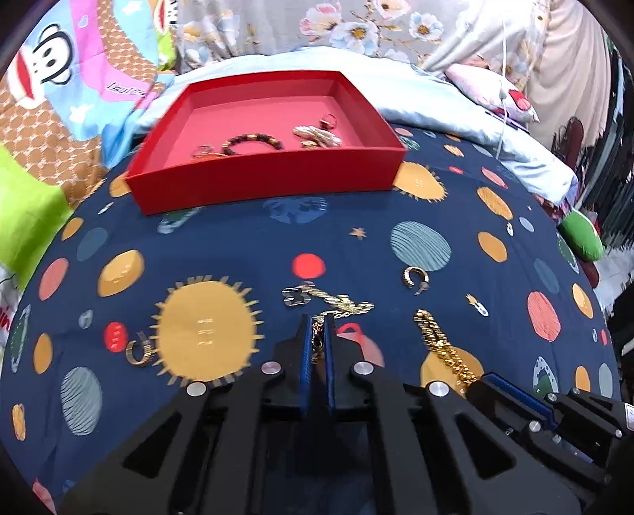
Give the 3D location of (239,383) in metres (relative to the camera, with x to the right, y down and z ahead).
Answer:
(-0.025, 0.041, 0.069)

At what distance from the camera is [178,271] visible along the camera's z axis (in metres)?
0.148

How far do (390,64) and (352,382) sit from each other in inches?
47.66

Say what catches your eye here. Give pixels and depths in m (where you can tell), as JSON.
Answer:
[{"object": "clover chain", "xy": [330, 300]}, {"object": "red tray", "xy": [261, 178], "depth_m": 0.180}]

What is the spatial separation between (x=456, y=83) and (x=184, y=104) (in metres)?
1.119

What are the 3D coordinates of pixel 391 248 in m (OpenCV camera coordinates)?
(0.054, -0.007, 0.171)

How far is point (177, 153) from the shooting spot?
0.778 ft

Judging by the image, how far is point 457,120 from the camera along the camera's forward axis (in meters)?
0.368

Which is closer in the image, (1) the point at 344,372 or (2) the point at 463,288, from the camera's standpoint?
(1) the point at 344,372

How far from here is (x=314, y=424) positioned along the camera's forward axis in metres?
0.097

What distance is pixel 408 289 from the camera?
0.149 m

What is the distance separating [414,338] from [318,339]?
2.19 inches

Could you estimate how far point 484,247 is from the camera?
179 millimetres

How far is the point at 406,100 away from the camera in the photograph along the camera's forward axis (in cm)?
39.6

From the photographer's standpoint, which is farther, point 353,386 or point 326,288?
point 326,288

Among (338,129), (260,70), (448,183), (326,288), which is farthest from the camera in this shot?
(260,70)

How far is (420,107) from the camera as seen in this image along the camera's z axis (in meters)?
0.377

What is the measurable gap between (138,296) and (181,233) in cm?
6.1
